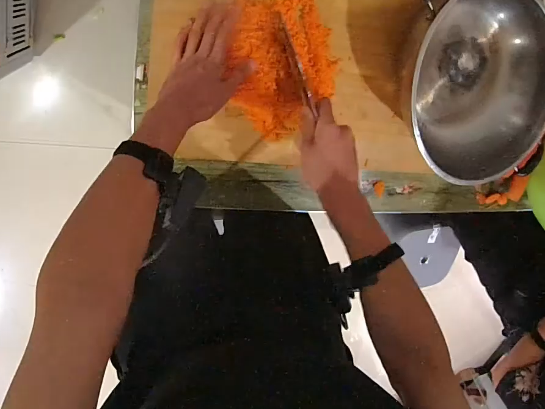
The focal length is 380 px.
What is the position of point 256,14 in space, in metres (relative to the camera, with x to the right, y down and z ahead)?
(-0.019, -0.267, 0.481)

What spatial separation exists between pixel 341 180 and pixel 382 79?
21.7 centimetres

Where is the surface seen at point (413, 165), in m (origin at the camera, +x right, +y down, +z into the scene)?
(0.277, -0.070, 0.698)

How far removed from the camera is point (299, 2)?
47.1 centimetres

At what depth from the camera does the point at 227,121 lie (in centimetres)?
55.1

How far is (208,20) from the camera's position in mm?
466

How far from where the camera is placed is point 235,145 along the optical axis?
585mm

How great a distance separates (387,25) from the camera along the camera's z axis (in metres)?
0.53

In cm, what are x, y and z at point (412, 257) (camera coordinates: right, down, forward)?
(50.4, 20.0, 127.9)

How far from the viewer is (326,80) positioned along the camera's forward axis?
1.741ft

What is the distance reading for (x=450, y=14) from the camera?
53.1 centimetres

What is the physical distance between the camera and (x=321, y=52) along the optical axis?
0.51 meters

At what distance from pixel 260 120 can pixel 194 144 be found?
11.4 cm

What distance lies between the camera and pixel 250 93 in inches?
20.25
